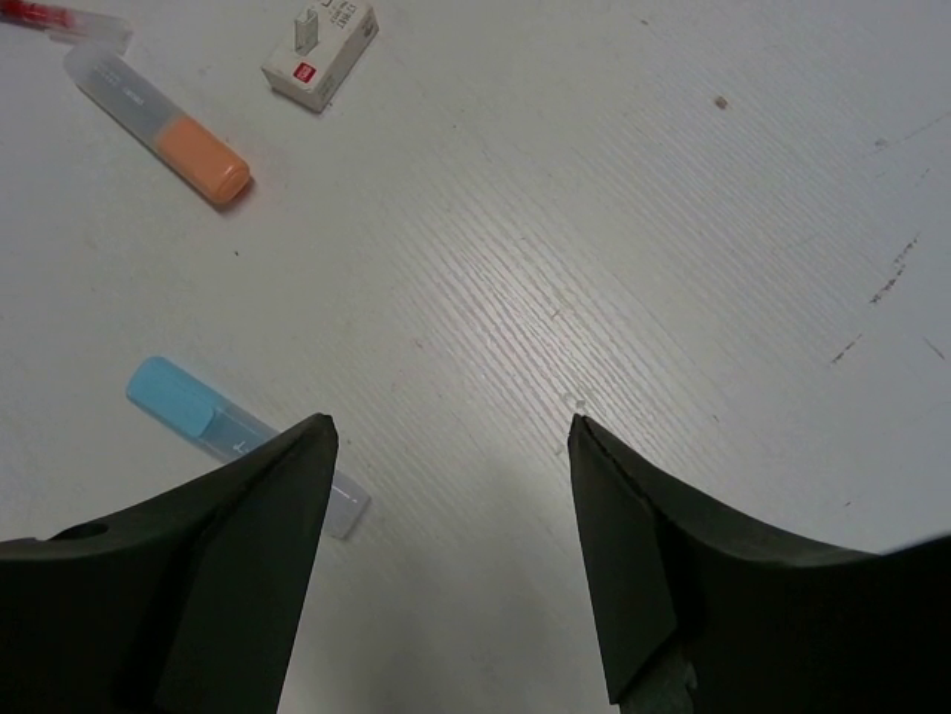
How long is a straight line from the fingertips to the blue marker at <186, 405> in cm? It measures 15 centimeters.
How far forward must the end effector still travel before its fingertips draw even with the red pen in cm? 24 centimeters ahead.
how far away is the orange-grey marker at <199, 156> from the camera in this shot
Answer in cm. Looks like 26 centimeters.
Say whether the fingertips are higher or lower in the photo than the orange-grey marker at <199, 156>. In the photo, the fingertips appear lower than the orange-grey marker at <199, 156>.
